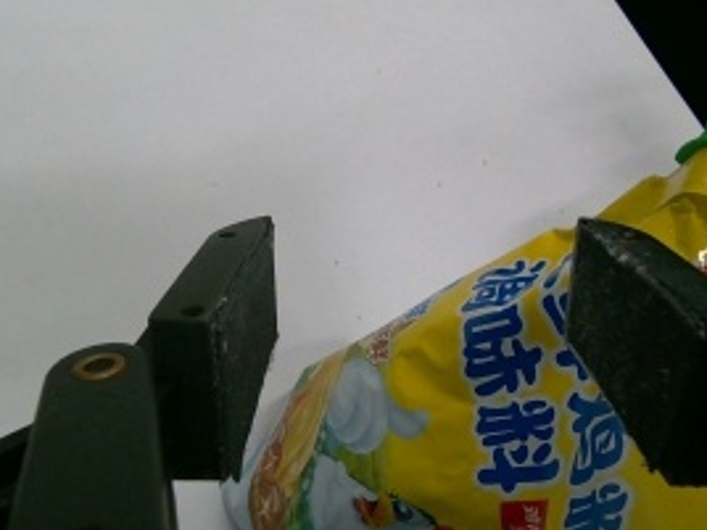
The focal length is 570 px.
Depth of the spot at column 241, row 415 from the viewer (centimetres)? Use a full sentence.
The spot at column 241, row 415 lies at roughly 8.5 cm from the camera.
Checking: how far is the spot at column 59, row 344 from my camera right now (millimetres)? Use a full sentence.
The spot at column 59, row 344 is at a depth of 206 mm.
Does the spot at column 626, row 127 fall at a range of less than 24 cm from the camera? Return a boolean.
false
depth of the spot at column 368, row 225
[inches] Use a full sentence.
The spot at column 368, row 225 appears at a camera distance of 11.7 in.
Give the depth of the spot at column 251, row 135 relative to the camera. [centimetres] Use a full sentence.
From the lens, the spot at column 251, row 135 is about 28.4 cm away.
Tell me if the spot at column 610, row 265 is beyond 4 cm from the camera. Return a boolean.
true
